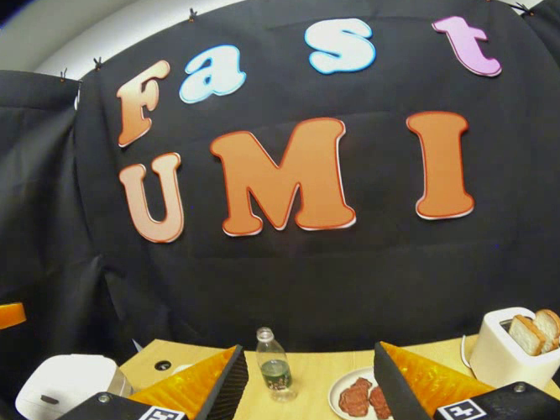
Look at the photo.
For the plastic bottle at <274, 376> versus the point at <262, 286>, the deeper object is the point at <262, 286>.
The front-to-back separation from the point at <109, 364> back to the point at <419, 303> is 23 cm.
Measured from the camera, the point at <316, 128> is 66 cm away.
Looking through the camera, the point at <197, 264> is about 80 cm away.
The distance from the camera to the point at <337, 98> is 64 cm.
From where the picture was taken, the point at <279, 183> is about 70 cm away.
